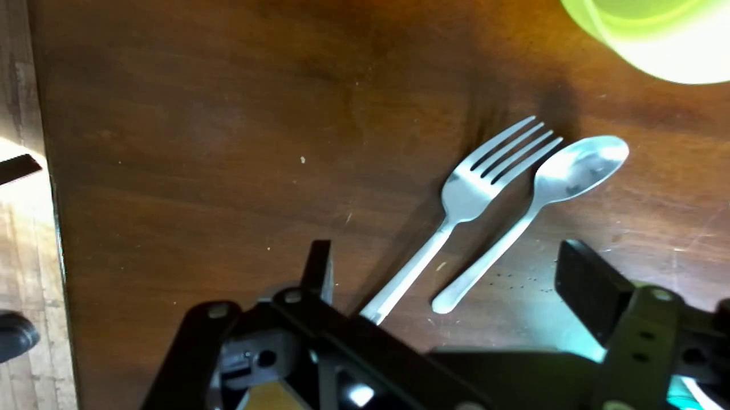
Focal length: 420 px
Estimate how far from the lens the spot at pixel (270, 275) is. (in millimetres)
approx. 235 millimetres
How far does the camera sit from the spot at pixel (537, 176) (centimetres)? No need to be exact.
approx. 22 centimetres
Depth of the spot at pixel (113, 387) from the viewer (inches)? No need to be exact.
approx. 10 inches
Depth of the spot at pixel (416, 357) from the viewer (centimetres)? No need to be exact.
approx. 9 centimetres
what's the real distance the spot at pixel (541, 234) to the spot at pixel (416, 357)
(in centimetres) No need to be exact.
approx. 18 centimetres
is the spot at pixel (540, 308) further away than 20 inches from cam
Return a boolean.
false
